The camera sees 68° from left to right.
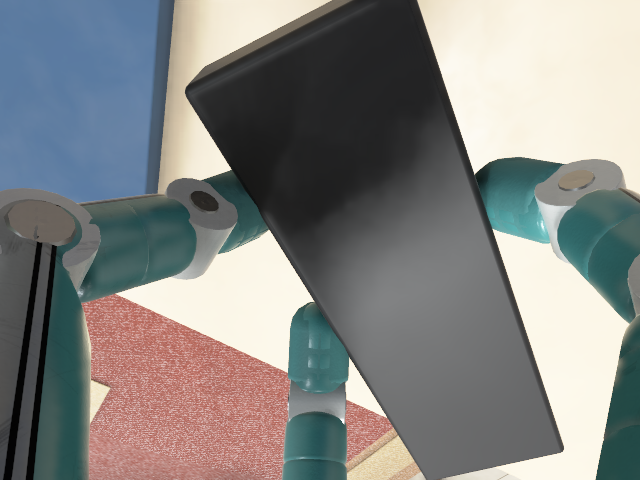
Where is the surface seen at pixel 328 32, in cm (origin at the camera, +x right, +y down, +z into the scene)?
(0.2, -4.0, 9.2)

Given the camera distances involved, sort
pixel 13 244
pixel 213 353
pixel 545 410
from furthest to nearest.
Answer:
1. pixel 213 353
2. pixel 545 410
3. pixel 13 244

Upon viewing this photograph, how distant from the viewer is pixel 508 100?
1.049ft

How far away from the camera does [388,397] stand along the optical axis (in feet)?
0.49

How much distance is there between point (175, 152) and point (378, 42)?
299 millimetres

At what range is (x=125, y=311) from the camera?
1.27 meters

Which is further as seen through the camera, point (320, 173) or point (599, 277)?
point (320, 173)

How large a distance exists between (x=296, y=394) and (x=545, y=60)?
274mm

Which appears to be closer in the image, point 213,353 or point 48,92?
point 48,92

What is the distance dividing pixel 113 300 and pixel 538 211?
1.30 metres

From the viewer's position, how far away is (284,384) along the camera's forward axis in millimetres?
1393

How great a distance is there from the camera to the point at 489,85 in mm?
315

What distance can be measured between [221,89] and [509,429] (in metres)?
0.14

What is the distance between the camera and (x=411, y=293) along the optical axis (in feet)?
0.42

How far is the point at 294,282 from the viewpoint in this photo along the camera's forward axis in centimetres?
43.1

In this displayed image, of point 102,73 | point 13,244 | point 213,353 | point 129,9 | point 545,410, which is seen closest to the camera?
point 13,244

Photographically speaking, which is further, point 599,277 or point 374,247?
point 374,247

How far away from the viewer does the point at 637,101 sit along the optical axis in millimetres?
313

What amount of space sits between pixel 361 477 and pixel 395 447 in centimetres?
22.3

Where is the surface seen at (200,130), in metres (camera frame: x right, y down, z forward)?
(-0.088, -0.080, 0.352)

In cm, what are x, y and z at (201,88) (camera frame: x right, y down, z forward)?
(-2.4, -3.1, 9.8)

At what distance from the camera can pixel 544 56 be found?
30.2 cm

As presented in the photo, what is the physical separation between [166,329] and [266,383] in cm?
33.0
